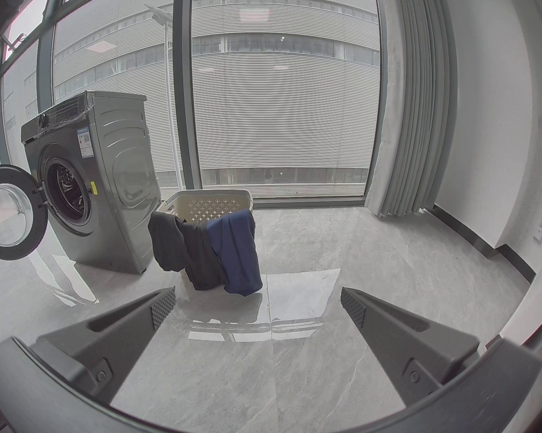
Question: How far away does the point at (159, 260) sit from the point where this was shot in mm?
Answer: Looks like 623 mm.

Question: I need to know: is the point at (180, 215) over 300 mm from the camera?
Answer: yes

Question: Need the farther of the point at (177, 261) and the point at (322, 108) from the camera.
Answer: That's the point at (322, 108).

Question: Tell me how far into the scene the point at (112, 295) sits, measured from the camera. (Unit: mm)
Answer: It's about 609 mm away.

Question: For this image, is the point at (121, 114) less than 300 mm away from the camera?
Answer: no

Question: Depth estimate for the point at (342, 143), please. (Unit: mm)
Answer: Around 1294 mm.

Question: Taking depth into account, what's the distance between the point at (121, 114) and the point at (342, 143) in mm?
Answer: Looks like 1435 mm.

